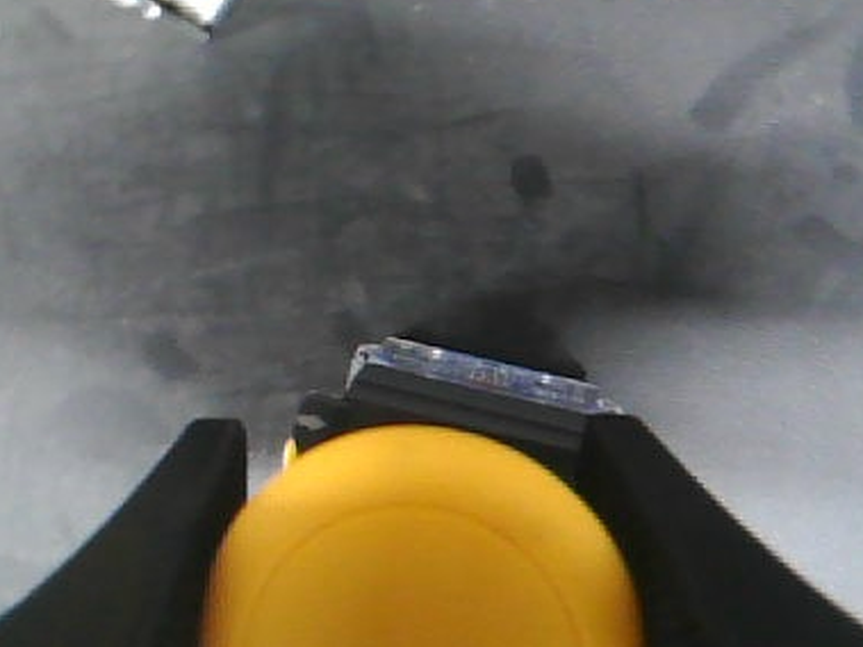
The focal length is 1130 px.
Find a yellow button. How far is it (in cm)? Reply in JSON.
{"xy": [422, 639], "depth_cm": 9.1}
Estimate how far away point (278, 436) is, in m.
0.172
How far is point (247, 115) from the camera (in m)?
0.171
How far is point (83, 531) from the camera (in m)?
0.173
